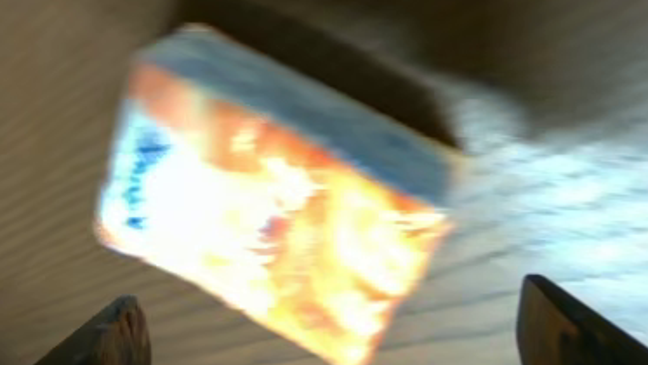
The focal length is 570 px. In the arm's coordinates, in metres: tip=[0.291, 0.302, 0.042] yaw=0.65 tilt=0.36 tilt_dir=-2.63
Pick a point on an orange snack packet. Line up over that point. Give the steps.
Orange snack packet: at (275, 195)
Spot straight below the gripper: (362, 253)
Error right in the image ≈ -0.020 m
Error up in the image ≈ 0.010 m
Image right, in the arm's axes = (cos(yaw), sin(yaw)) = (cos(0.65), sin(0.65)) = (0.796, 0.605)
Image up, in the arm's axes = (-sin(yaw), cos(yaw)) = (-0.605, 0.796)
Move = error right * image right + error up * image up = -0.020 * (0.796, 0.605) + 0.010 * (-0.605, 0.796) = (-0.022, -0.004) m
Target = tip + move = (0.291, 0.302) + (-0.022, -0.004) = (0.269, 0.298) m
Distance to move = sqrt((-0.022)^2 + (-0.004)^2) = 0.022 m
Lined up already (within 0.02 m)? 0.022 >= 0.02, so no
